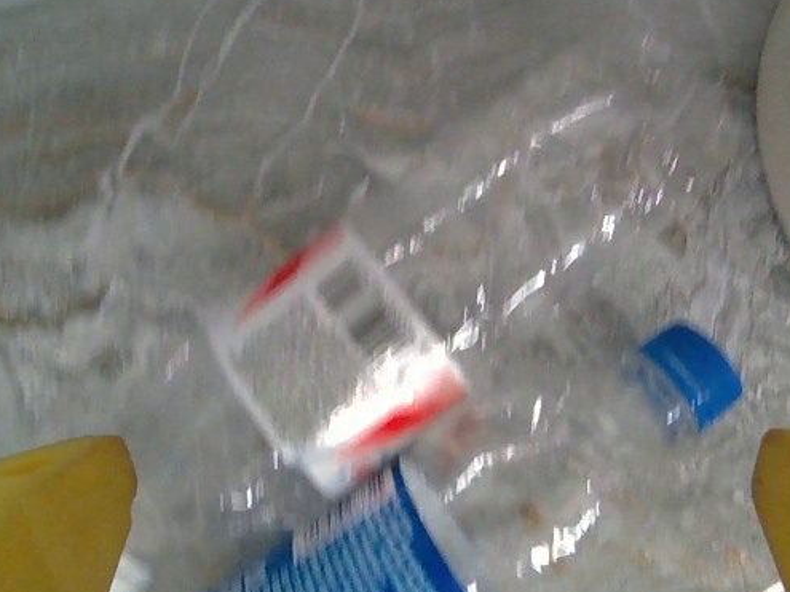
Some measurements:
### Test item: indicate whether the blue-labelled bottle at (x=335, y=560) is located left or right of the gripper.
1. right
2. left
2.

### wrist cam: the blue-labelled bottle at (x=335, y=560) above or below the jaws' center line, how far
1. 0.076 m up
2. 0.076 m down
2.

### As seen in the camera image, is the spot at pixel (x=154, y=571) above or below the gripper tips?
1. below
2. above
1.

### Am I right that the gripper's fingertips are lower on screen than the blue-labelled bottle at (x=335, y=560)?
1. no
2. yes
1.

